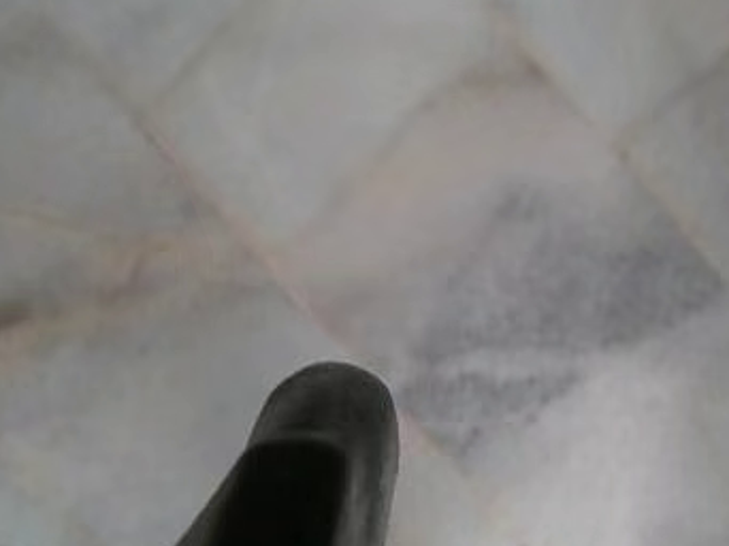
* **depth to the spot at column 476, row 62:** 68 centimetres
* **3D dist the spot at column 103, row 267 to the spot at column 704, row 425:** 48 centimetres
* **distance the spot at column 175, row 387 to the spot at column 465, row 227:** 25 centimetres
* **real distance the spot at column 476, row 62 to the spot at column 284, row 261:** 22 centimetres
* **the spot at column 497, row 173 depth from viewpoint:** 68 centimetres
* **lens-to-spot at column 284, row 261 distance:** 67 centimetres
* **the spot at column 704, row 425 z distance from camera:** 64 centimetres
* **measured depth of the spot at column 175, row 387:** 66 centimetres
